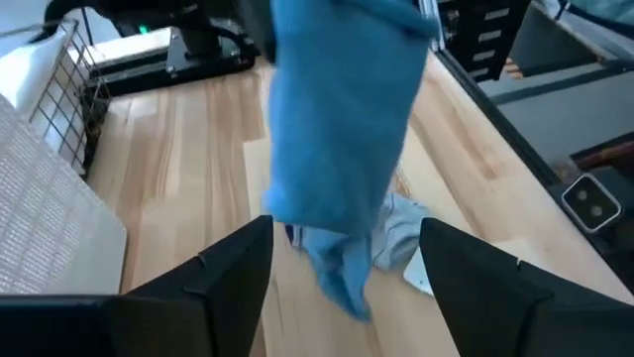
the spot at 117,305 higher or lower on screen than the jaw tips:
lower
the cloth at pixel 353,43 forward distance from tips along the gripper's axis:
0.015 metres
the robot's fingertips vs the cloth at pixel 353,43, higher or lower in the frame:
lower
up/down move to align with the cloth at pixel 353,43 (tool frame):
up by 0.062 metres
